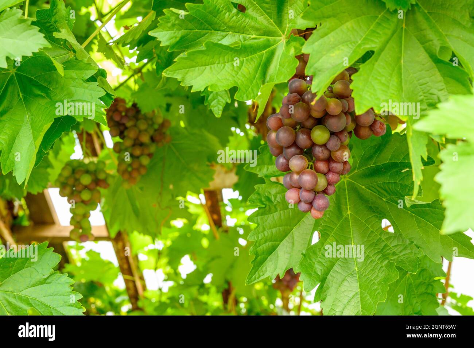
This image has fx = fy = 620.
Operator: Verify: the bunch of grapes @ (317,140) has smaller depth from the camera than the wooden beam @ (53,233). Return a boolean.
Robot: true
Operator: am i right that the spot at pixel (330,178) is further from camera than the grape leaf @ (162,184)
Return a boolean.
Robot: false
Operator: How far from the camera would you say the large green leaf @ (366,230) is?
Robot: 25.6in
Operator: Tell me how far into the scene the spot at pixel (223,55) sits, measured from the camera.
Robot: 23.5in
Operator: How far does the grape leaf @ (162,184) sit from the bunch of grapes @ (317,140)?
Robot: 18.1in
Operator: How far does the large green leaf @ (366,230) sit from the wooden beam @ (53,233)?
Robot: 38.7in
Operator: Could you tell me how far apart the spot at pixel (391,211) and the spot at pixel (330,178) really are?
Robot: 3.5in
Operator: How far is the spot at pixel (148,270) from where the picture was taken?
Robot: 62.3in
